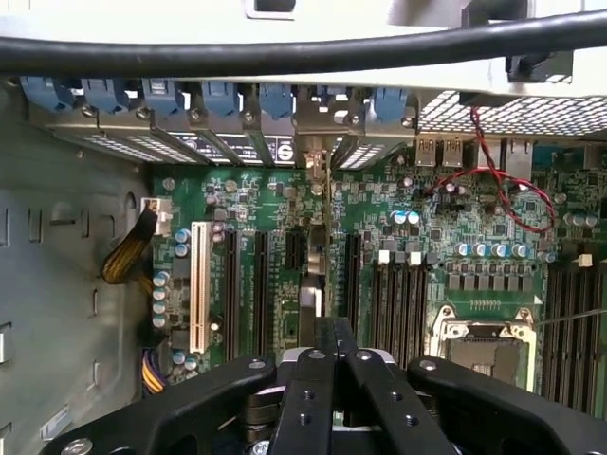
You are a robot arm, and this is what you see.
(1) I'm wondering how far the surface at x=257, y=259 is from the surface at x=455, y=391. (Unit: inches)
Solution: Approx. 6.8 in
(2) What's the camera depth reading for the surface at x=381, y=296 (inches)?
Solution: Approx. 10.0 in
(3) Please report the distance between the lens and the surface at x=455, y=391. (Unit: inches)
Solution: Approx. 3.8 in
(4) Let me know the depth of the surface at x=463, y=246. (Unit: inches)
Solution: Approx. 9.9 in
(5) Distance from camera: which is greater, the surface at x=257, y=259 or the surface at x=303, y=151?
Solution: The surface at x=257, y=259
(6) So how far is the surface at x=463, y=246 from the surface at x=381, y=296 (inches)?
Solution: Approx. 2.5 in
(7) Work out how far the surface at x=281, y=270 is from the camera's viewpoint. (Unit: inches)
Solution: Approx. 10.1 in
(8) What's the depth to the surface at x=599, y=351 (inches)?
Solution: Approx. 10.4 in
